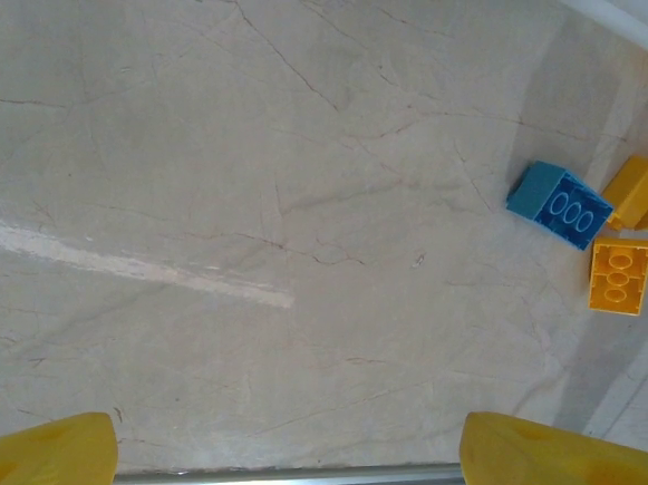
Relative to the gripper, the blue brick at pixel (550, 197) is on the right.
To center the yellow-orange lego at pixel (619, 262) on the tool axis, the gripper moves 0.232 metres right and 0.055 metres down.
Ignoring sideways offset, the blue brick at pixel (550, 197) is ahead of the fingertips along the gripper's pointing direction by 0.166 metres.
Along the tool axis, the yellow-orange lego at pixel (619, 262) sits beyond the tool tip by 0.203 metres.
